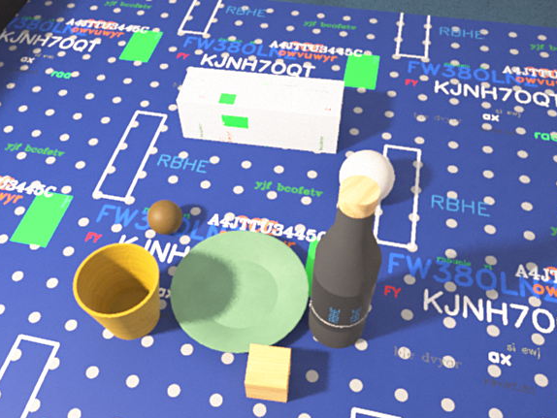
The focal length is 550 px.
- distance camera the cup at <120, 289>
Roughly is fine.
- roughly 617 millimetres
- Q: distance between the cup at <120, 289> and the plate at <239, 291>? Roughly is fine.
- roughly 134 millimetres
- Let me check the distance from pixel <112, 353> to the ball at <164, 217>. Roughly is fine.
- roughly 164 millimetres
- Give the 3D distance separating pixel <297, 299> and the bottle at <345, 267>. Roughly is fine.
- roughly 152 millimetres
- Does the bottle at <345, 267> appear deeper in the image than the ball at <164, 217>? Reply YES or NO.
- NO
